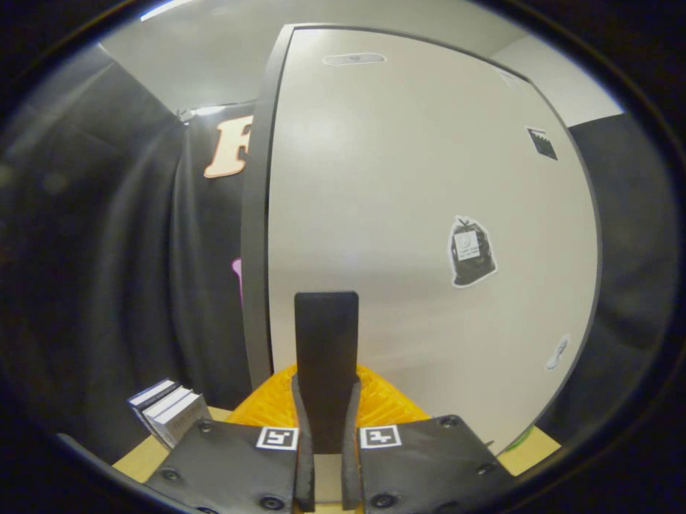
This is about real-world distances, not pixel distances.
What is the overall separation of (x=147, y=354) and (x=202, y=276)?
0.376m

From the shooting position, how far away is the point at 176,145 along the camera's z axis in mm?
661

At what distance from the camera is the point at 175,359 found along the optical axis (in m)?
0.636

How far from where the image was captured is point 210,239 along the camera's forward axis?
2.272 ft

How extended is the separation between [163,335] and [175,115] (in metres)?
0.950

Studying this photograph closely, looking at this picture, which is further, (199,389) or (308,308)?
(199,389)

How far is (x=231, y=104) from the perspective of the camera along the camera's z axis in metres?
0.715

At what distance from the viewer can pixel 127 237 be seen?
512mm

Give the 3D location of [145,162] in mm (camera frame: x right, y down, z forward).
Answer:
(-642, -373, 536)

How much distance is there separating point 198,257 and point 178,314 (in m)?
0.243

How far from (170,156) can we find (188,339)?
0.765m

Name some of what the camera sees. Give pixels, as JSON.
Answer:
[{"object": "shoe cabinet door", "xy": [425, 227]}, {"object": "dark upright slab", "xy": [326, 358]}]

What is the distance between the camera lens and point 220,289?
68.7 centimetres

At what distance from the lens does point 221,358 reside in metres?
0.672

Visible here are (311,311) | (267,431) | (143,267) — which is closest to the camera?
(267,431)

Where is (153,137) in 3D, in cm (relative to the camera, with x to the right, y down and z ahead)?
(-64.0, -49.0, 53.4)

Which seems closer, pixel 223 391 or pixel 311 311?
pixel 311 311

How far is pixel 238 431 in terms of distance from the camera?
0.184ft
